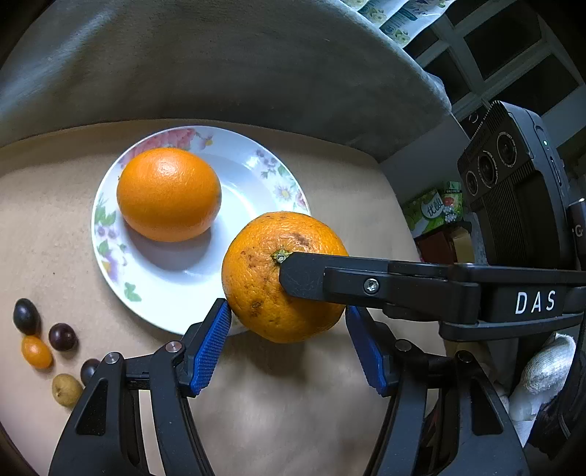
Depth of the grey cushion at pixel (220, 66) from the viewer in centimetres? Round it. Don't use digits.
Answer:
fourteen centimetres
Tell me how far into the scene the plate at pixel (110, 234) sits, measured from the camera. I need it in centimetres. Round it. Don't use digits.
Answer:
twelve centimetres
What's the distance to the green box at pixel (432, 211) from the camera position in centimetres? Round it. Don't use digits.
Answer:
sixty-two centimetres
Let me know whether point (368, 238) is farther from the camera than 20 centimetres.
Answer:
yes
